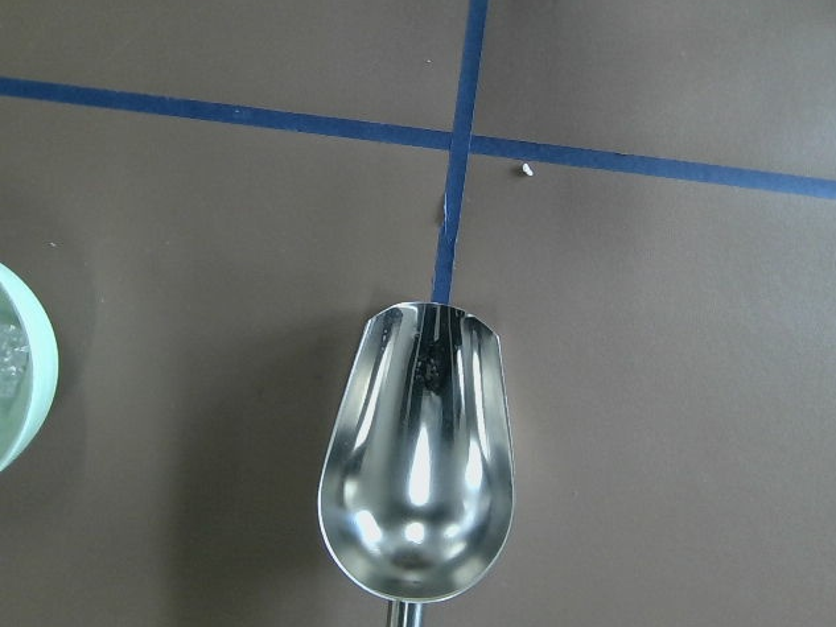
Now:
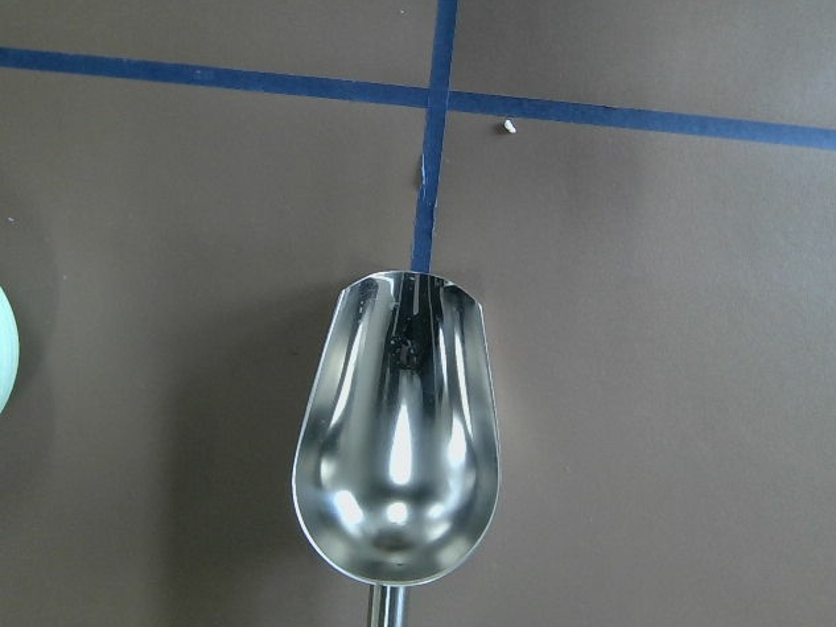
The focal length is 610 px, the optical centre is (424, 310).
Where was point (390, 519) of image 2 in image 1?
[407, 538]
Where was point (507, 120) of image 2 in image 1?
[525, 164]
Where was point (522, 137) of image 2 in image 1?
[538, 180]
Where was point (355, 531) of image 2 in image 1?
[375, 549]
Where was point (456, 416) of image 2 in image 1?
[473, 441]
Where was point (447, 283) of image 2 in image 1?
[466, 314]
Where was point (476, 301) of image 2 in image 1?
[493, 333]
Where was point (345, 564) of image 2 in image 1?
[366, 580]
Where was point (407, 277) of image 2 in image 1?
[429, 308]
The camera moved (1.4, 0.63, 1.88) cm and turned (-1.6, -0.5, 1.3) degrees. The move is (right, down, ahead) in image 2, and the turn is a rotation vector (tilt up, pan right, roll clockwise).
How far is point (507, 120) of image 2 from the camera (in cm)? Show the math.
In image 1: (525, 164)
Lens distortion: small
Without the rotation = (525, 164) rotated by (1.6, 0.5, -1.3) degrees = (528, 143)
Parallax in y = 143 − 120 = 23 px
Pixels from centre = 143 − 310 = -167 px
Depth = (focal length × move down − pixels from centre × move ahead) / parallax = (610 × 0.63 − (-167) × 1.88) / 23 = (384.3 − (-313.96)) / 23 = 698.26 / 23 = 30.4 cm
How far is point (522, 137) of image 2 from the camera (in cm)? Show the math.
In image 1: (538, 180)
Lens distortion: small
Without the rotation = (538, 180) rotated by (1.6, 0.5, -1.3) degrees = (541, 159)
Parallax in y = 159 − 137 = 22 px
Pixels from centre = 159 − 310 = -151 px
Depth = (focal length × move down − pixels from centre × move ahead) / parallax = (610 × 0.63 − (-151) × 1.88) / 22 = (384.3 − (-283.88)) / 22 = 668.18 / 22 = 30.4 cm
